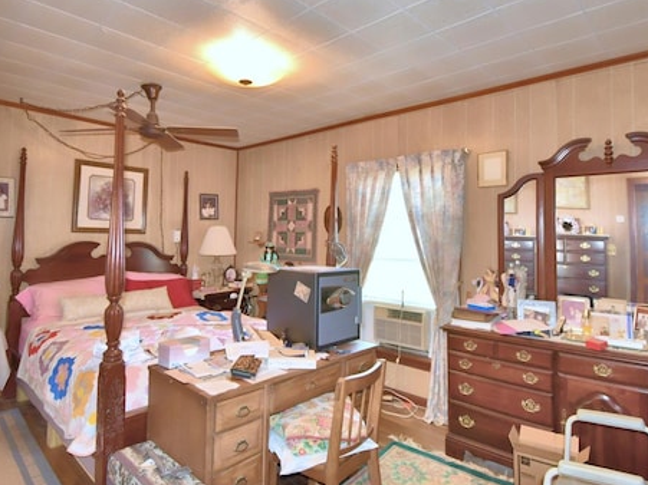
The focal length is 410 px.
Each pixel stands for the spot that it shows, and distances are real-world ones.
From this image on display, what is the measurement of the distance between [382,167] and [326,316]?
2084 mm

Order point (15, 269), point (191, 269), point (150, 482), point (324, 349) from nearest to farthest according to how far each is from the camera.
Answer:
point (150, 482) → point (324, 349) → point (15, 269) → point (191, 269)

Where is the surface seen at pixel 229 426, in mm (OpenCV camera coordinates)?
(-386, 743, 1691)

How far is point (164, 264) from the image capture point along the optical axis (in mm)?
4627

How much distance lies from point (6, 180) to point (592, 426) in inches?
191

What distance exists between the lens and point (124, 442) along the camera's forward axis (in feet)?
6.80

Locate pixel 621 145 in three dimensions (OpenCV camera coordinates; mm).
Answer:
(1915, -631, 2635)

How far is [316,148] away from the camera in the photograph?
14.7 feet

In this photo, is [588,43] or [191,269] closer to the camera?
[588,43]

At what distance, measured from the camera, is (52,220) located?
3924 mm

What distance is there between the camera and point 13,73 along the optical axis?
292cm

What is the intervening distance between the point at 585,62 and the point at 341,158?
2.21 m

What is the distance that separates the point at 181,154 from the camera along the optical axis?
15.8ft

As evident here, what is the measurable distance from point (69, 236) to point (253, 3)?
3219mm

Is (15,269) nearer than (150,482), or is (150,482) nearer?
(150,482)

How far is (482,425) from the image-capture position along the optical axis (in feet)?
9.06

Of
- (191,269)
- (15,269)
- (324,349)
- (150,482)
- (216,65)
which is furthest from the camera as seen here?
(191,269)

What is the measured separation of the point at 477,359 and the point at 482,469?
2.19ft

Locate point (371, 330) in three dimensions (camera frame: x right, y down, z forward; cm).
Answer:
(46, 86, 409)

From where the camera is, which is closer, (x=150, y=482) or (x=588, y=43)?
(x=150, y=482)

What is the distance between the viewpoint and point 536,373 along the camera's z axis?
2.56 m

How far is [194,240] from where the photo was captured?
5034 mm

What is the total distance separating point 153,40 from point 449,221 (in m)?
2.50
